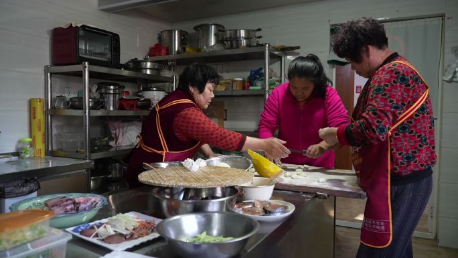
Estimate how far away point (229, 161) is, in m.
1.815
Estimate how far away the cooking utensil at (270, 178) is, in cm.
166.6
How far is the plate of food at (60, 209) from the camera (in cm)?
123.6
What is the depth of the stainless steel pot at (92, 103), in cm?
310.2
